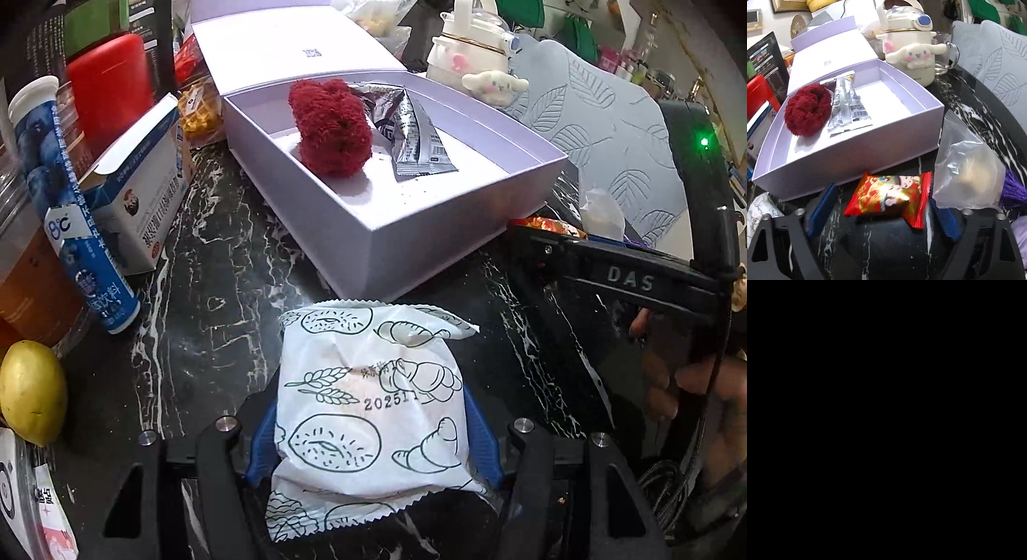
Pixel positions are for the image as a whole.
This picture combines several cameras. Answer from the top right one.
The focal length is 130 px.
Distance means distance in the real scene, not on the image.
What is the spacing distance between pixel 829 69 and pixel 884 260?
335mm

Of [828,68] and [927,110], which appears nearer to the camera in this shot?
[927,110]

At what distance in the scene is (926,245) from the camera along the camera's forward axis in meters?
0.083

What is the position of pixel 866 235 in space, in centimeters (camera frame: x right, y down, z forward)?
(-1.9, 8.7, 9.8)

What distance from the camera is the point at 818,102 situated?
19.4 centimetres

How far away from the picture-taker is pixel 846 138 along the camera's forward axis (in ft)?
0.322

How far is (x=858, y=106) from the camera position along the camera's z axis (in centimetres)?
18.5

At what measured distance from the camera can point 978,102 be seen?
7.78 inches

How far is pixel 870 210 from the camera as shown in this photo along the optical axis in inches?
3.83

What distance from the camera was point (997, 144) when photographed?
0.134 metres

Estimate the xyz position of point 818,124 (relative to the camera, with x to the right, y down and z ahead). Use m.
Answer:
(-0.108, -0.026, 0.189)

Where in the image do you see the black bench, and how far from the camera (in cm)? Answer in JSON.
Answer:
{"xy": [983, 112], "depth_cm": 17.9}

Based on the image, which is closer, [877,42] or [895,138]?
[895,138]

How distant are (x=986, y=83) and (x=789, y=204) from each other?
54.9 centimetres

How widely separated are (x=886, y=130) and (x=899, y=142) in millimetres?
23

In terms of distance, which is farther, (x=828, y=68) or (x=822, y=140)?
(x=828, y=68)

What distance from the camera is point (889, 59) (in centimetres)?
17.7

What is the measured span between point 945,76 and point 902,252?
34.3cm
